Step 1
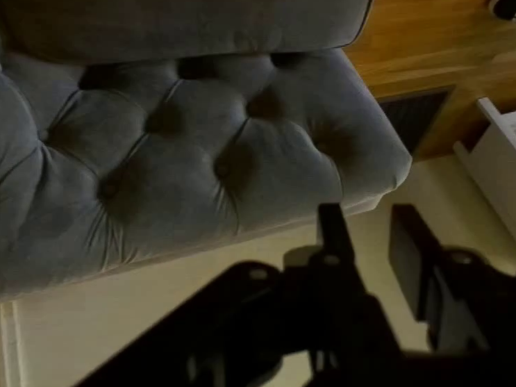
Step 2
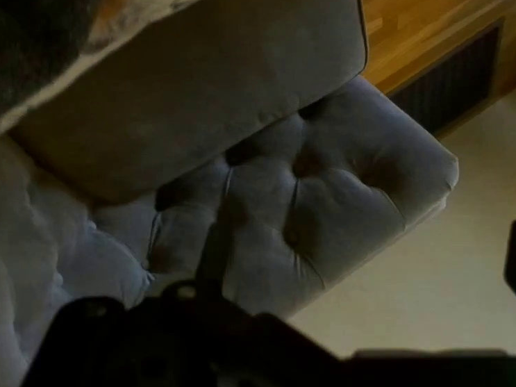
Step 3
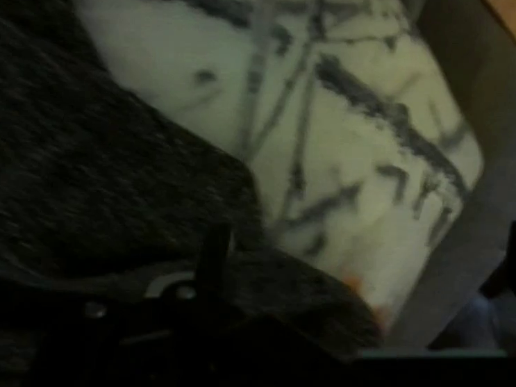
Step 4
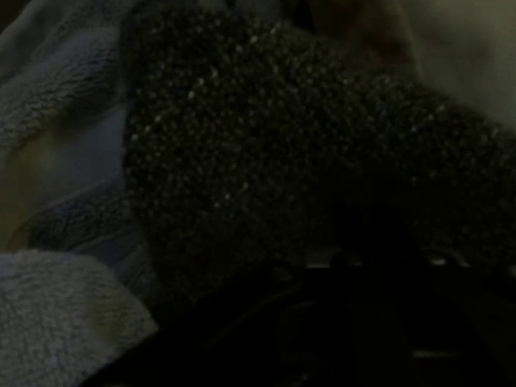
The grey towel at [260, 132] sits 5.6 inches from the camera.
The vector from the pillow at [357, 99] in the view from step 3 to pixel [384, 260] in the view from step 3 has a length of 5.0 inches.
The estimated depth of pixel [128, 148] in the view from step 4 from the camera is 5.5 inches.
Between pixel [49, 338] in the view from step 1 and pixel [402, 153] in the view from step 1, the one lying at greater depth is pixel [49, 338] in the view from step 1.
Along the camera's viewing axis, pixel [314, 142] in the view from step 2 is 36.1 inches out.
